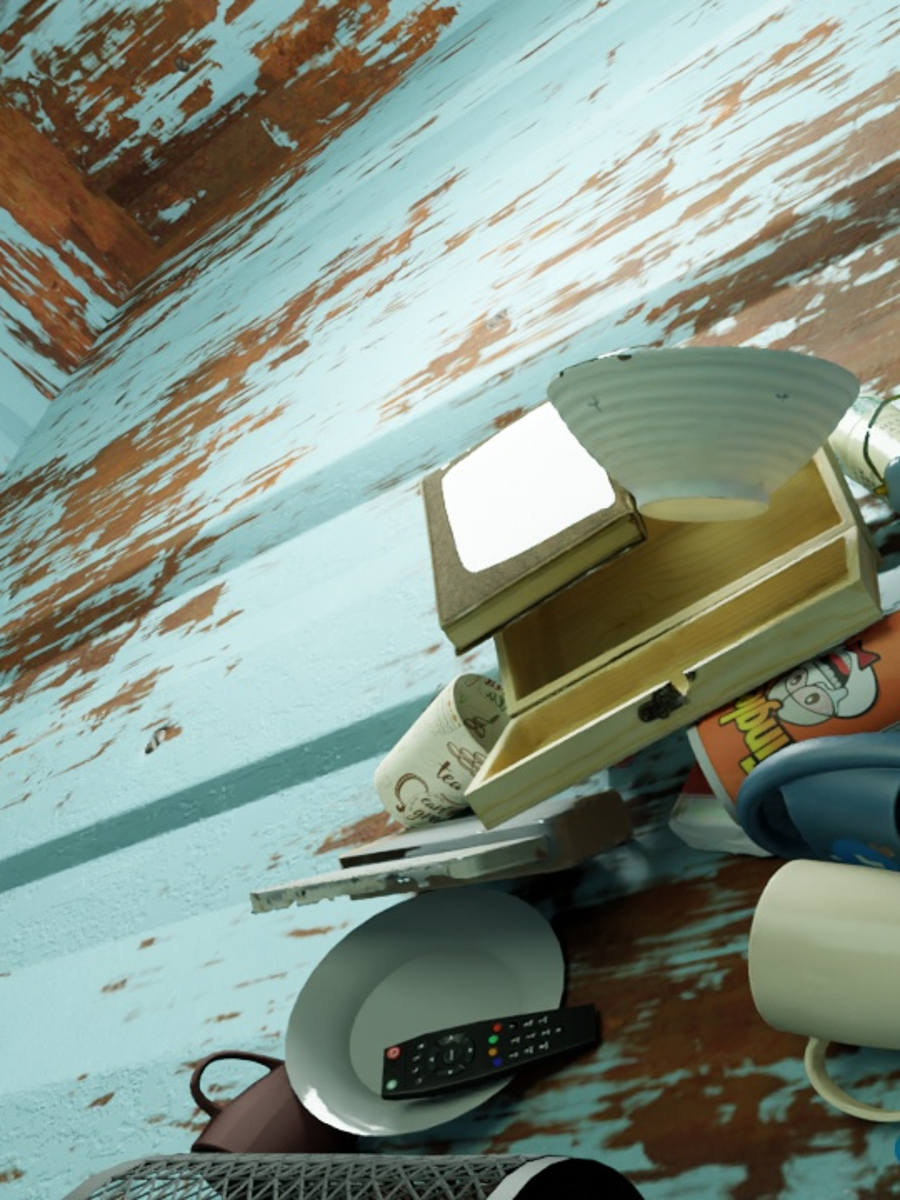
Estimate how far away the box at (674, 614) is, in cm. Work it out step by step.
Endpoints: (470, 786), (877, 561)
Actual span ≈ 27.8 cm
Span in pixels = √((877 - 470)² + (786 - 561)²) = 465 px
Focal length ≈ 1530 px
Depth = focal length × actual span / span in pixels = 1530 × 27.8 / 465 = 91.5 cm
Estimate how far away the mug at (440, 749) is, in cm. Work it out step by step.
Endpoints: (501, 688), (391, 819)
Actual span ≈ 12.2 cm
Span in pixels = √((501 - 391)² + (819 - 688)²) = 171 px
Depth = focal length × actual span / span in pixels = 1530 × 12.2 / 171 = 109.2 cm
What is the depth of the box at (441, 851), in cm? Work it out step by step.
Endpoints: (250, 900), (630, 817)
Actual span ≈ 24.2 cm
Span in pixels = √((630 - 250)² + (900 - 817)²) = 389 px
Depth = focal length × actual span / span in pixels = 1530 × 24.2 / 389 = 95.2 cm
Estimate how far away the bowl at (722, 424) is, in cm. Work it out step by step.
Endpoints: (546, 392), (859, 392)
Actual span ≈ 17.6 cm
Span in pixels = 859 - 546 = 313 px
Depth = focal length × actual span / span in pixels = 1530 × 17.6 / 313 = 86.0 cm
